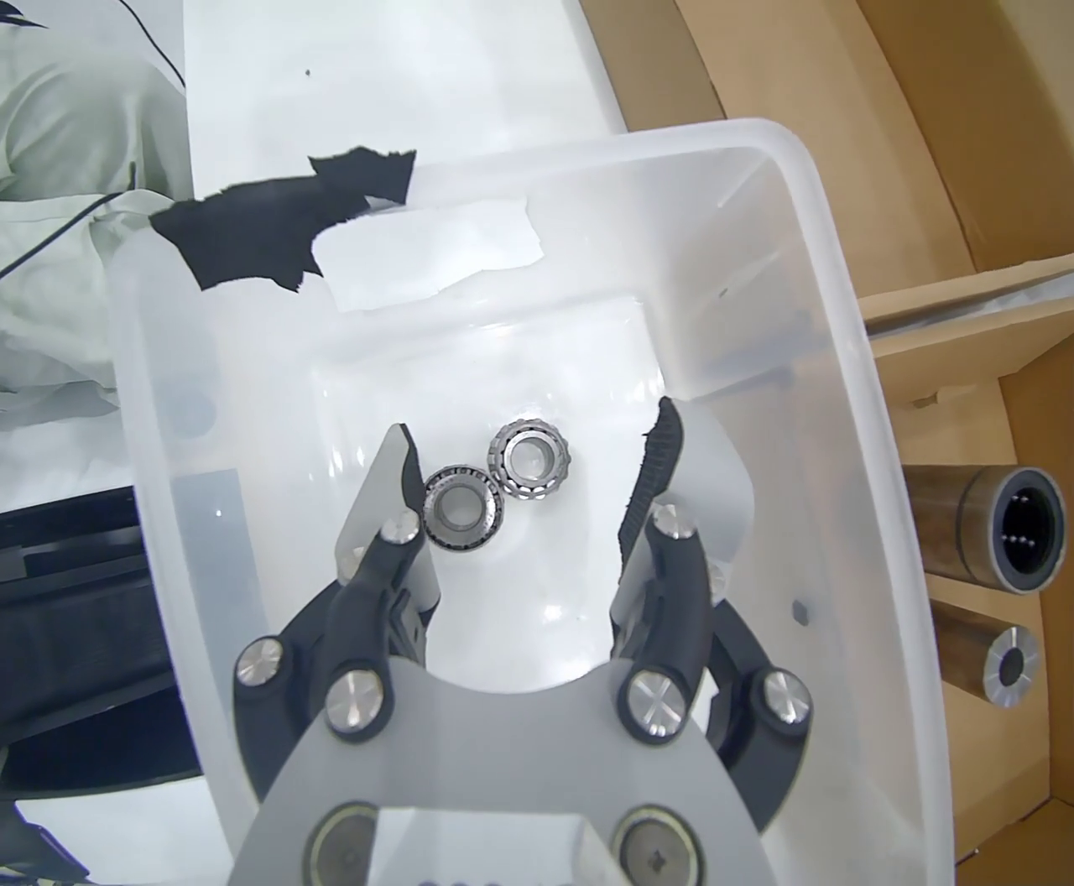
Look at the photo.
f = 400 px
Quick one: depth of the small metal roller bearing @ (527, 453)?
Approximately 0.191 metres.
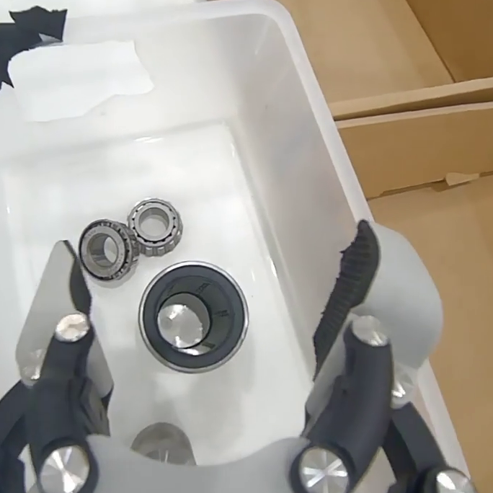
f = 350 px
Quick one: depth of the large black-ringed bearing @ (203, 282)?
Approximately 0.167 metres.
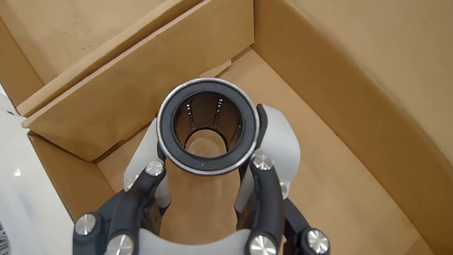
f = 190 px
Quick one: depth of the large black-ringed bearing?
Approximately 0.105 metres.
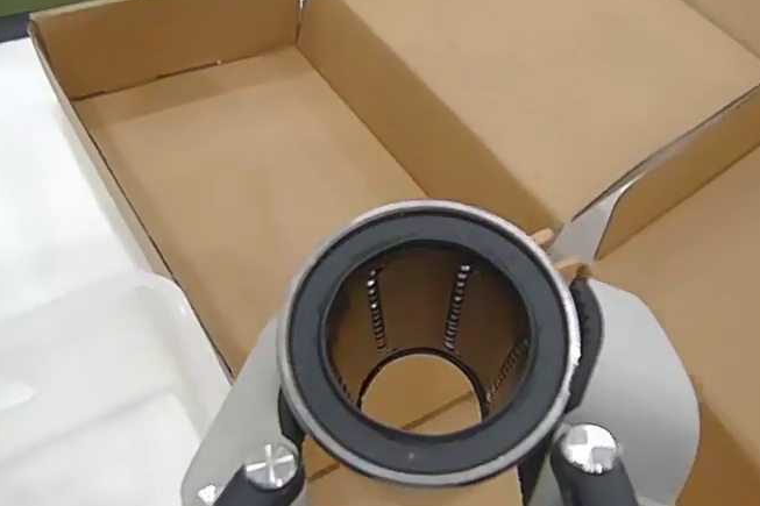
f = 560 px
Quick one: depth of the large black-ringed bearing?
Approximately 0.100 metres.
